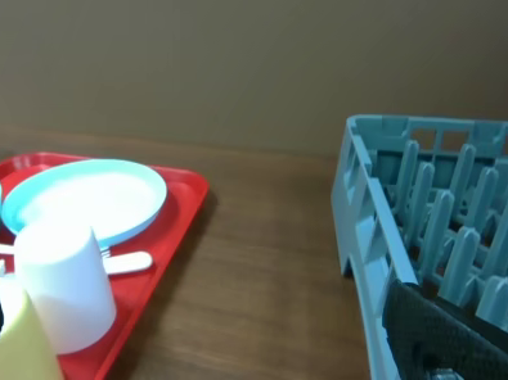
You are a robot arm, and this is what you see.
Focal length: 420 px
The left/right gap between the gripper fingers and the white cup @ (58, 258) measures nine centimetres to the left.
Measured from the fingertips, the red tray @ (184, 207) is forty centimetres away.
